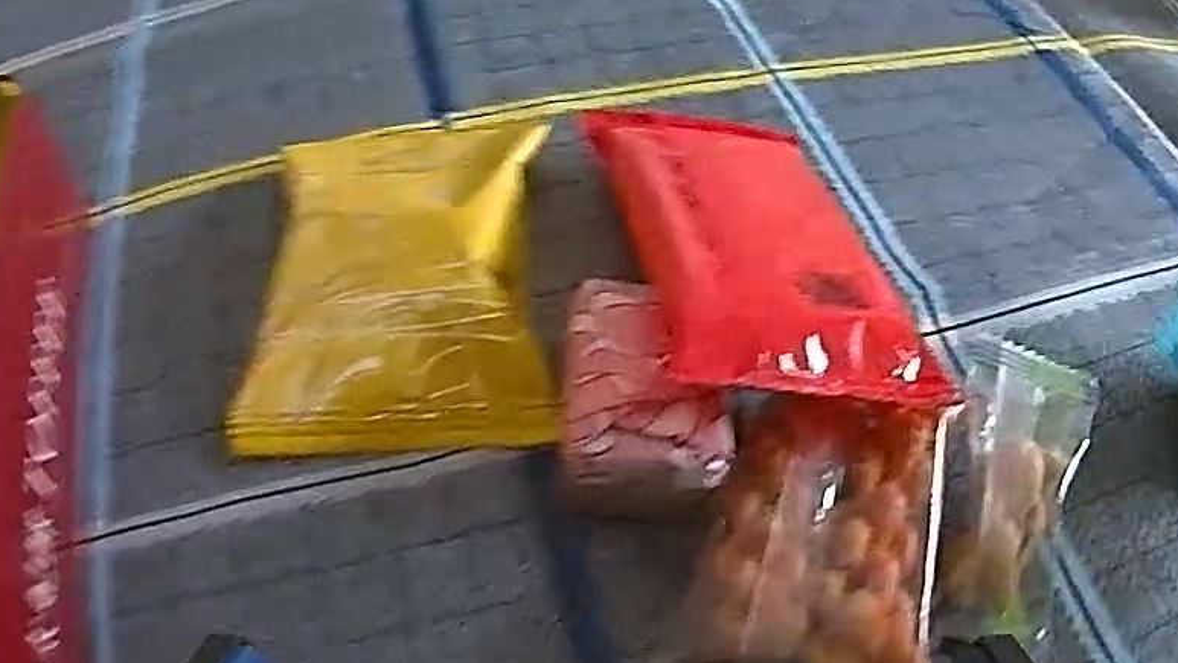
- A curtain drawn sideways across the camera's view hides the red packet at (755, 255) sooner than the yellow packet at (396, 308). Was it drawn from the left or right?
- right
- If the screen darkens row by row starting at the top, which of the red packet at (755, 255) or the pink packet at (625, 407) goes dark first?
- the red packet
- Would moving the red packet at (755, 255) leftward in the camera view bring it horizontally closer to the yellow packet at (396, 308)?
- yes
